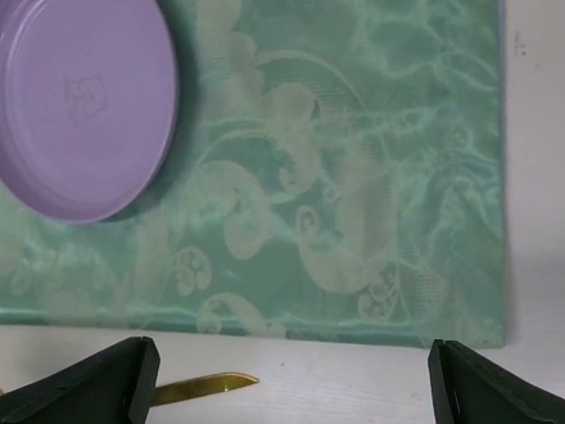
> How far must I push the gripper forward so the fingertips line up with the purple plate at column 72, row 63?
about 29.9 cm
> I need the approach-axis distance from the fingertips to the teal patterned cloth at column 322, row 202.
about 18.1 cm
> teleop check: sideways distance from claw to the purple plate?
18.1 cm left
> What side-to-side motion aligns the claw with the teal patterned cloth?
1.3 cm right
